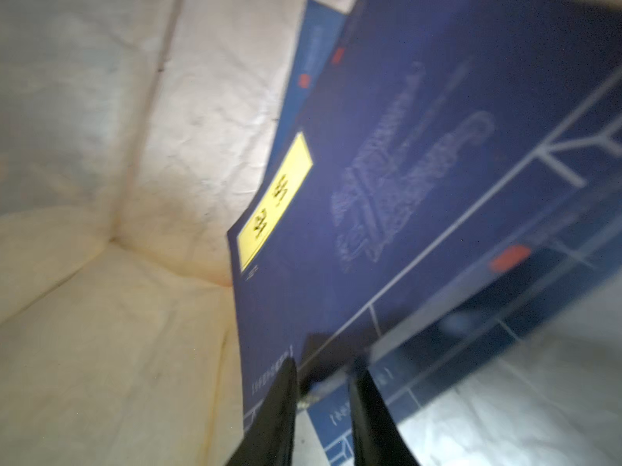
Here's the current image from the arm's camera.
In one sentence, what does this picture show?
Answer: A close, blurry view shows flat navy items with pale line designs on a whitish surface, with dark gripper tips at the bottom edge.
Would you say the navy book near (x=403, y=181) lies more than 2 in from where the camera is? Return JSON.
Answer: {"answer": true}
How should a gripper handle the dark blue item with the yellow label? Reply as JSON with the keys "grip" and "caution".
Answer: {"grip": "pinch it firmly by an edge", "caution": "avoid bending it or scraping the printed cover"}
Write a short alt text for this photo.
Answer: Dark blue printed items, one with a yellow label, lie against a pale, crinkled surface.
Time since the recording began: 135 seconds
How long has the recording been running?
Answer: It has been running for 135 seconds.
